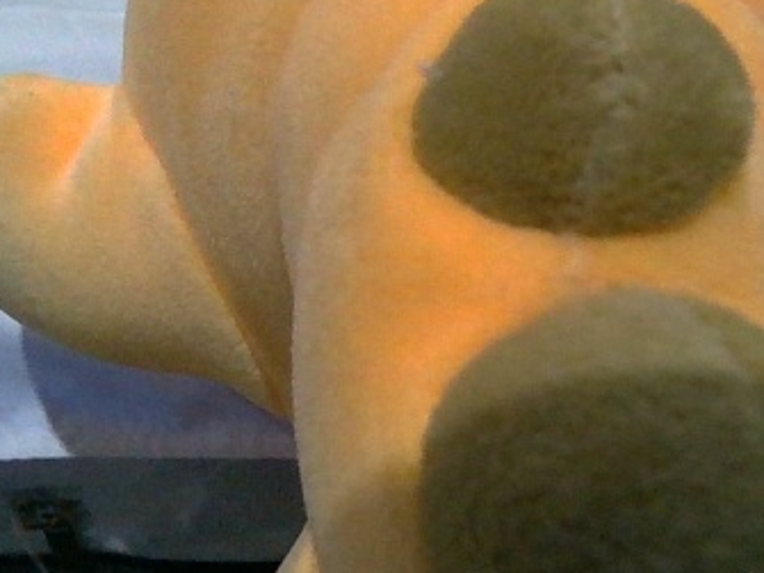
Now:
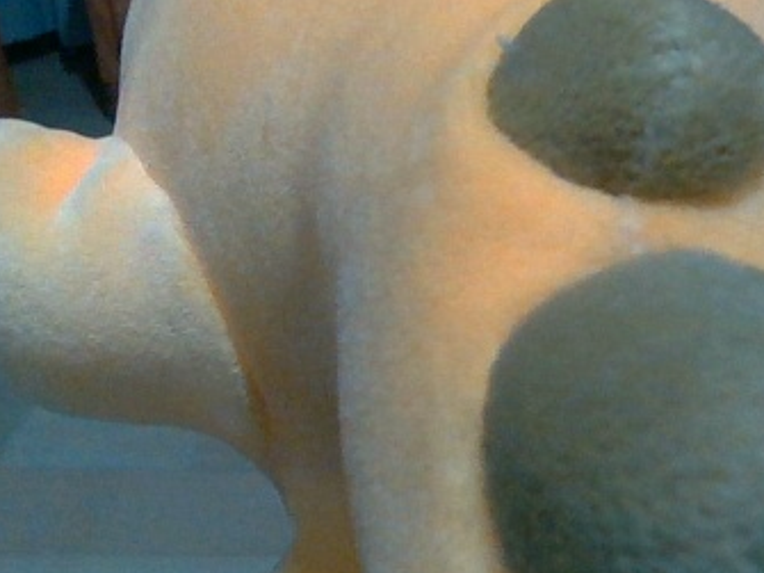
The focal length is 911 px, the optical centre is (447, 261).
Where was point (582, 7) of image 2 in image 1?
moved
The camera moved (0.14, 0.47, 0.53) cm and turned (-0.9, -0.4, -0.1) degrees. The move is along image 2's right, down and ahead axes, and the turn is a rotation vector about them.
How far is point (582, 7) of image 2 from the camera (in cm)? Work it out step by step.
In image 1: it moved, so can't triangulate
Depth by eye ~ 6.6 cm
